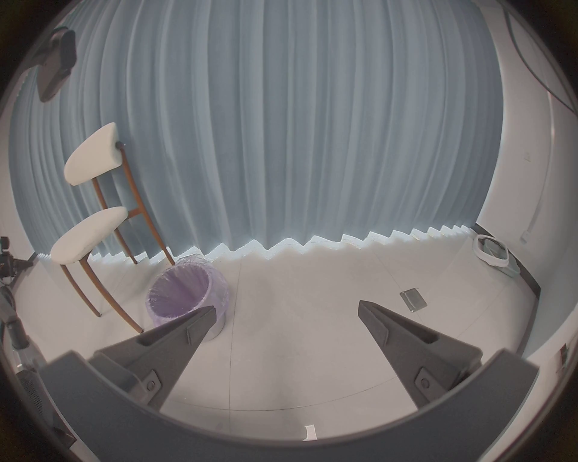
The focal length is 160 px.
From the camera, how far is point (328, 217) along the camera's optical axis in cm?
83.4

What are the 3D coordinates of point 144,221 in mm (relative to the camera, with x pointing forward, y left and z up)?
(675, 795, 53)

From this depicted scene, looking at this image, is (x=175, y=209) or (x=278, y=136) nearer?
(x=278, y=136)

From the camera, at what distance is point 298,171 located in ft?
2.26

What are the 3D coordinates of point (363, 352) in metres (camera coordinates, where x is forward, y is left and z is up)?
(0.427, -0.264, -0.425)

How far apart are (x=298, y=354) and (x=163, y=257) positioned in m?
0.94

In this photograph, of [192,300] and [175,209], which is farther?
[175,209]

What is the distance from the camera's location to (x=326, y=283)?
68.5cm

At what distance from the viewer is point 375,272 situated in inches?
28.20

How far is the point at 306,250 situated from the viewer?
0.88 metres

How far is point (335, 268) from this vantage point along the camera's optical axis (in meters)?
0.76

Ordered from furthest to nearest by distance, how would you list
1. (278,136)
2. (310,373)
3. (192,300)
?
(278,136)
(192,300)
(310,373)

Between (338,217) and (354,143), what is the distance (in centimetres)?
38.6

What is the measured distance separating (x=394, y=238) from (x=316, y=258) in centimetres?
58.5

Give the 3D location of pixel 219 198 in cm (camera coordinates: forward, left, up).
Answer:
(67.6, 31.8, 14.8)

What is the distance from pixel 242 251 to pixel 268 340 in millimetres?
520

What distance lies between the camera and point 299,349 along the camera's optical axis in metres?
0.46

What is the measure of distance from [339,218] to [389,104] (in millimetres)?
629

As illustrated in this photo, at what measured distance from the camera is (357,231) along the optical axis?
901 millimetres

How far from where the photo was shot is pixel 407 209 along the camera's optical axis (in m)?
0.84

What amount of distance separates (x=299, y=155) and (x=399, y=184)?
0.59 meters

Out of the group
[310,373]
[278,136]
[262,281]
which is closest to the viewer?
[310,373]

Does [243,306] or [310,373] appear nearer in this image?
[310,373]
